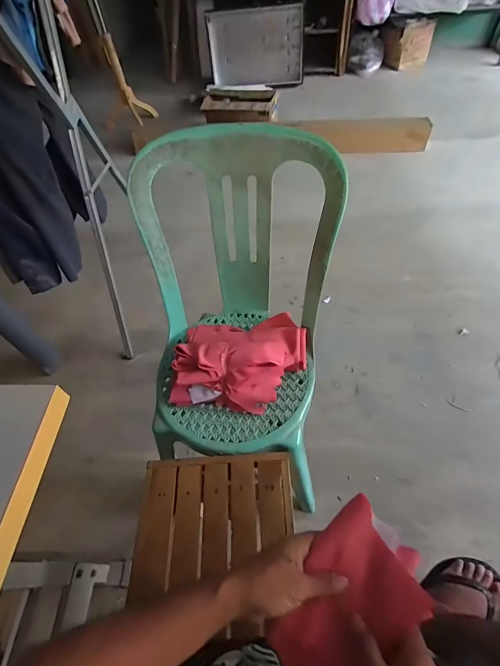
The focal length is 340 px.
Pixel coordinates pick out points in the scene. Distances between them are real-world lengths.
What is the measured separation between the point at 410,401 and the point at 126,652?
1016 millimetres

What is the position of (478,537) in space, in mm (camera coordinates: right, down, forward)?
(639, 572, 947)

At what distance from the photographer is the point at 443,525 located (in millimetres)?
884

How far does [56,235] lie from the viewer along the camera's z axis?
48.74 inches

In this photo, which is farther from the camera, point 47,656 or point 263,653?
point 263,653

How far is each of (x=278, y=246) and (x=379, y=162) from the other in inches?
34.25

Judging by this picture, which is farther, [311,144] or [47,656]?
[311,144]

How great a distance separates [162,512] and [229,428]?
197 mm

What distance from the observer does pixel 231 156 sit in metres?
0.662

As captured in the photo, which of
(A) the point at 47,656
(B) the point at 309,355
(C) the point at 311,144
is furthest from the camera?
(B) the point at 309,355

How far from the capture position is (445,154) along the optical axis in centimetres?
195.0

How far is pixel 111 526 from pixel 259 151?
111.9cm

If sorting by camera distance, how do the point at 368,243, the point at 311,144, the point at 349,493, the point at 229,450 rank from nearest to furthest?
the point at 311,144 → the point at 229,450 → the point at 349,493 → the point at 368,243

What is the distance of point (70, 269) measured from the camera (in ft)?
4.284

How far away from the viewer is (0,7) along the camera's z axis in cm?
80.5

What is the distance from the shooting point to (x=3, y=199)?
104.1 cm

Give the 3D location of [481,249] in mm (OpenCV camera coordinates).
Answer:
(1052, -379, 1537)

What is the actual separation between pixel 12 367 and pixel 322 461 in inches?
45.37

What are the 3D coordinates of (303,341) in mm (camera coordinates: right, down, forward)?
(121, 19, 770)

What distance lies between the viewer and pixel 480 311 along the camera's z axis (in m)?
1.379

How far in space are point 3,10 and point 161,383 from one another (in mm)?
971

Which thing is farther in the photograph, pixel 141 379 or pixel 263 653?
pixel 141 379

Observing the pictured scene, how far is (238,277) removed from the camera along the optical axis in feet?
2.735
